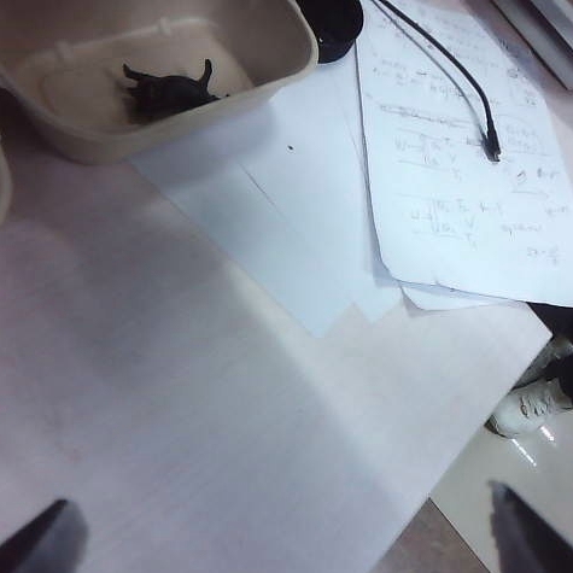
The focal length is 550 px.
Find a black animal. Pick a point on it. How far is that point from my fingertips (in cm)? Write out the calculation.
Where the fingertips would meet: at (281, 510), depth ≈ 9.5 cm
Black animal: at (162, 97), depth ≈ 32.4 cm
Ahead = object depth - fingertip depth = 32.4 - 9.5 = 22.9 cm
Right of the fingertips ≈ -9.2 cm
Down from the fingertips ≈ -15.2 cm
Straight-line distance = sqrt(ahead^2 + right^2 + down^2) = sqrt(22.9^2 + (-9.2)^2 + (-15.2)^2) = 29.0 cm
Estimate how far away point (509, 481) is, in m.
1.213
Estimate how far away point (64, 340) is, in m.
0.261
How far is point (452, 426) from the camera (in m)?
0.336
